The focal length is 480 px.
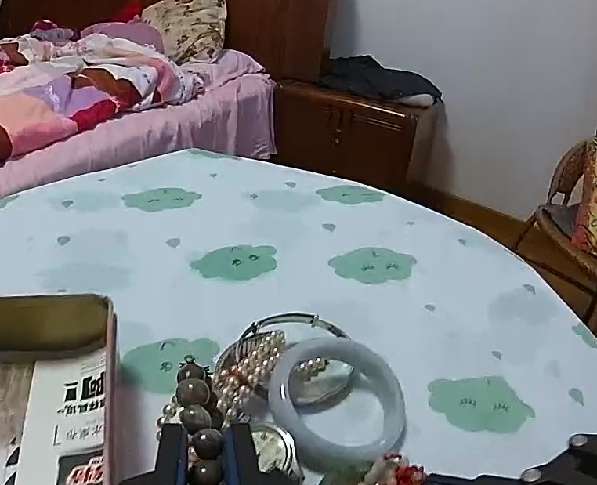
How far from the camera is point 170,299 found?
31.2 centimetres

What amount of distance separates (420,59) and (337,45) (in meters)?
0.347

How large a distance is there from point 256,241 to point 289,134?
4.621ft

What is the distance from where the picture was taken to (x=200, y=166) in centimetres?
49.5

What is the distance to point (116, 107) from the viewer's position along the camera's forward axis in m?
1.196

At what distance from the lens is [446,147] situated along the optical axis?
6.185ft

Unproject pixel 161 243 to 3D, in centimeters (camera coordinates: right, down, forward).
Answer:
(-10.7, 0.0, 37.0)

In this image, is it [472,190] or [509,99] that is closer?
[509,99]

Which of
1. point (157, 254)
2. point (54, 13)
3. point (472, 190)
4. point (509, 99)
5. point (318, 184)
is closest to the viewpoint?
point (157, 254)

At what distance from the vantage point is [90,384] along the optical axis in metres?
0.229

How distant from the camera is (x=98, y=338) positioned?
0.815 ft

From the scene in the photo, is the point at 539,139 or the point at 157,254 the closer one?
the point at 157,254

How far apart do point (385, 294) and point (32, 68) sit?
51.00 inches

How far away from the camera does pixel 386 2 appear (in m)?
1.737

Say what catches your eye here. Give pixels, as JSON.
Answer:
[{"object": "tin", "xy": [103, 392]}]

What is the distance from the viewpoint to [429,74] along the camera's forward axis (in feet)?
5.886

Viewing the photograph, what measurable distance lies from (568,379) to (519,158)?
1712 mm

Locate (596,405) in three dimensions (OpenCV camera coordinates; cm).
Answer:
(20.1, 9.4, 25.9)
